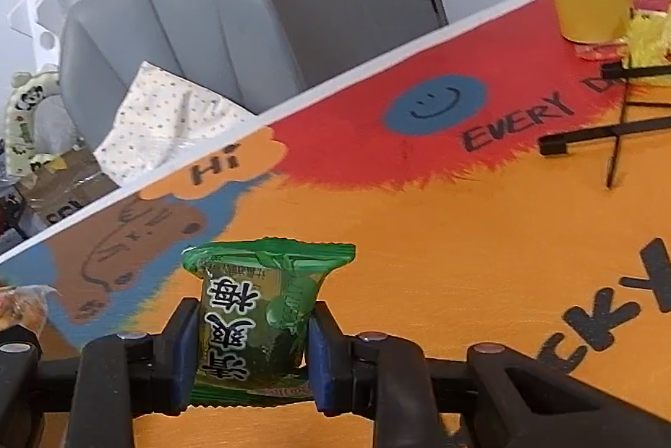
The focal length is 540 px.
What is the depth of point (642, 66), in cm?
33.7
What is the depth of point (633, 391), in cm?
19.1
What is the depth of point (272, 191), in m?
0.46
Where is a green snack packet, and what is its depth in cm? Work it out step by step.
Position in the image: (259, 318)
Opposite edges: (269, 238), (269, 404)
Span in the image = 404 - 238 = 166 px
Physical span ≈ 4.3 cm
Distance = focal length * physical span / span in the image = 540 * 4.3 / 166 = 14.0 cm
